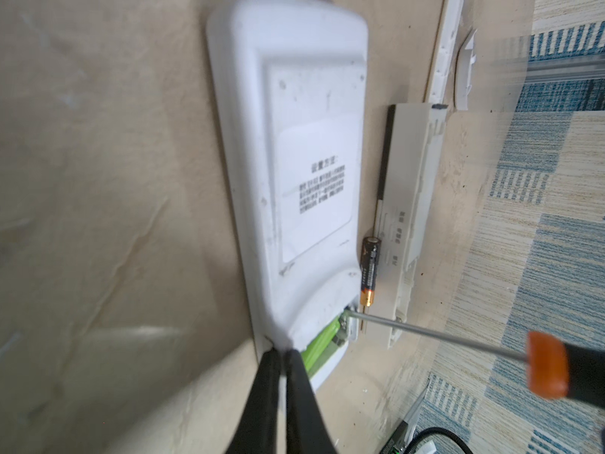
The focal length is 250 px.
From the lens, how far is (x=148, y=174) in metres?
0.059

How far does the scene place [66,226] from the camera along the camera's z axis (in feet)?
0.162

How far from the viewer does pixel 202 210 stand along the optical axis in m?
0.073

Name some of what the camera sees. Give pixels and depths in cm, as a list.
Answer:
- orange-handled screwdriver [547, 364]: 8.5 cm
- white remote control [294, 176]: 7.5 cm

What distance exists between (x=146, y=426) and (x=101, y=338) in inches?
1.41

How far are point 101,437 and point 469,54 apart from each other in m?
0.322

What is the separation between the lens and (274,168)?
0.069 metres

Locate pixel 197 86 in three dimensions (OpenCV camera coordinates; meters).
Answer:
(-0.028, -0.034, 0.063)

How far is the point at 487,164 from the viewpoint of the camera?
50.0 cm

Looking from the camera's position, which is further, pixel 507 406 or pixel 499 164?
pixel 499 164

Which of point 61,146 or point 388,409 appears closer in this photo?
point 61,146

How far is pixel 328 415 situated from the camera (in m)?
0.192

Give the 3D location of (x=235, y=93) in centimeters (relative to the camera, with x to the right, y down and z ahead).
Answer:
(-1.6, -3.0, 5.8)

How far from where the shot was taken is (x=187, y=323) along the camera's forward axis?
79mm

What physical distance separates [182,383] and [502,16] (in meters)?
0.437

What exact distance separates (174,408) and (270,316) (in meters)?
0.043

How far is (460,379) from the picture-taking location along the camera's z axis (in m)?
0.645
